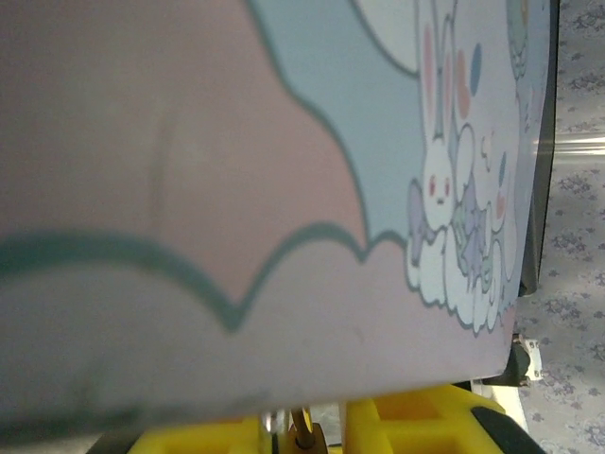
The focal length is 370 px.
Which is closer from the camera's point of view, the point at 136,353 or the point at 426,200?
the point at 136,353

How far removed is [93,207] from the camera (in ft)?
0.13

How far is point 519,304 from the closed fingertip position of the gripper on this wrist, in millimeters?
658

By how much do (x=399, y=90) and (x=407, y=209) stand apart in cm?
2.3

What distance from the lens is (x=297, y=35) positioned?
2.11 inches

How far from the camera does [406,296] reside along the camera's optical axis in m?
0.07

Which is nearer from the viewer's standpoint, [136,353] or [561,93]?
[136,353]

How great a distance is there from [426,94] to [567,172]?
30.36 inches

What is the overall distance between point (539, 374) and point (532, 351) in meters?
0.01

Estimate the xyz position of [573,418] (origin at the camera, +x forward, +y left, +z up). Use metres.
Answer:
(0.537, -0.389, -0.279)

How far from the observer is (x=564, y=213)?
2.165 feet

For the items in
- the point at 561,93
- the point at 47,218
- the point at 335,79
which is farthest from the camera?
the point at 561,93

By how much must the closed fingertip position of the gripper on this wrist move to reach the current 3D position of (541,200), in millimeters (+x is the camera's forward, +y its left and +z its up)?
(299, -248, 63)

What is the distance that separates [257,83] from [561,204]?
30.54 inches

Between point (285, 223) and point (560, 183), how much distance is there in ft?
2.61

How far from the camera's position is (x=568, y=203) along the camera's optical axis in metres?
0.66

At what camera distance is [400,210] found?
0.235ft

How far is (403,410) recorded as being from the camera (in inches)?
2.70

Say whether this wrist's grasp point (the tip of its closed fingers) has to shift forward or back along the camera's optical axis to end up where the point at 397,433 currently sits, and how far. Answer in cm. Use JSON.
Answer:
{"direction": "back", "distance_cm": 3.6}

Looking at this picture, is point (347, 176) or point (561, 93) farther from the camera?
point (561, 93)

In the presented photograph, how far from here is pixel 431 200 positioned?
0.08 m

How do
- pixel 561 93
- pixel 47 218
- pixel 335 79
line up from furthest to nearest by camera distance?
1. pixel 561 93
2. pixel 335 79
3. pixel 47 218

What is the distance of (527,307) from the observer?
625mm

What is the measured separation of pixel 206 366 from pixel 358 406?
0.03 meters

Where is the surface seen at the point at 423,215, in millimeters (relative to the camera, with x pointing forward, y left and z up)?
(78, -25, 3)

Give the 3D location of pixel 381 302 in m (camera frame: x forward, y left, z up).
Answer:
(0.069, -0.014, -0.014)

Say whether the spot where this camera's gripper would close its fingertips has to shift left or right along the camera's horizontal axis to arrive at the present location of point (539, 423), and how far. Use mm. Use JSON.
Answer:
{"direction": "right", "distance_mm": 349}
